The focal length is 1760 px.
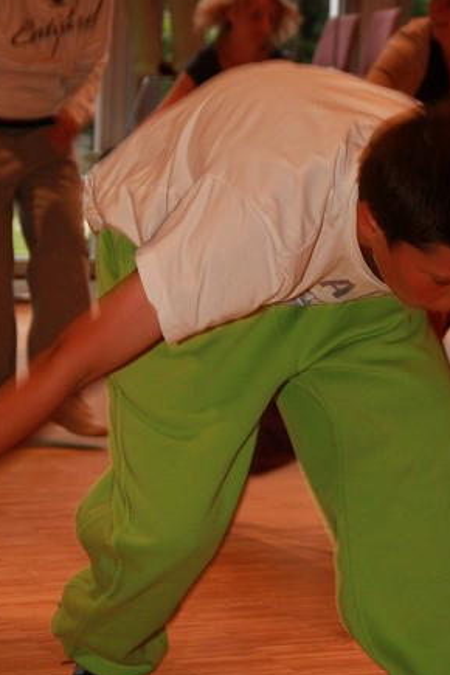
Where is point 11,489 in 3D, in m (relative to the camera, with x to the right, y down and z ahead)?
(-0.53, 0.38, 4.33)

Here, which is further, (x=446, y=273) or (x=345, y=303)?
(x=345, y=303)

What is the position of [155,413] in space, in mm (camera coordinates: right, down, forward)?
(-91, 100, 2301)

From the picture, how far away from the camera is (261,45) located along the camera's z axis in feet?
17.6

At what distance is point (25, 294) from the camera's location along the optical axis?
29.9 feet

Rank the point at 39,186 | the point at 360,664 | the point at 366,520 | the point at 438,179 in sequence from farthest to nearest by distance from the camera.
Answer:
1. the point at 39,186
2. the point at 360,664
3. the point at 366,520
4. the point at 438,179

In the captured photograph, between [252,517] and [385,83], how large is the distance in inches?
53.1

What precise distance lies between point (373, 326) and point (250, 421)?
0.20m

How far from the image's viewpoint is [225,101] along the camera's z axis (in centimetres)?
223

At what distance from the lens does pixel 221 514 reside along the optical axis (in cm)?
232

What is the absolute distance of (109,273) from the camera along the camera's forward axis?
2489 millimetres

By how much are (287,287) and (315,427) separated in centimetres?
41

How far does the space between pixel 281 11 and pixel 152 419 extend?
3.35 m

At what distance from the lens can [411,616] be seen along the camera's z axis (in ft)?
7.17

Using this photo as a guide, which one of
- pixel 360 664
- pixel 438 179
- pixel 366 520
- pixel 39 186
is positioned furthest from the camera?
pixel 39 186

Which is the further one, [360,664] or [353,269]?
[360,664]

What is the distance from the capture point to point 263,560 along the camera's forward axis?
12.2 ft

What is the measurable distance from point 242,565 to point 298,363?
1463mm

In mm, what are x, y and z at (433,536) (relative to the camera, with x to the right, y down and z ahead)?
(262, 249, 2194)

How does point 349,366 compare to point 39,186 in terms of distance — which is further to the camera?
point 39,186

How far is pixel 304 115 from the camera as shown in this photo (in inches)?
83.1

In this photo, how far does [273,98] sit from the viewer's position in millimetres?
2167

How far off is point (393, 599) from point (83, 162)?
8.32 m
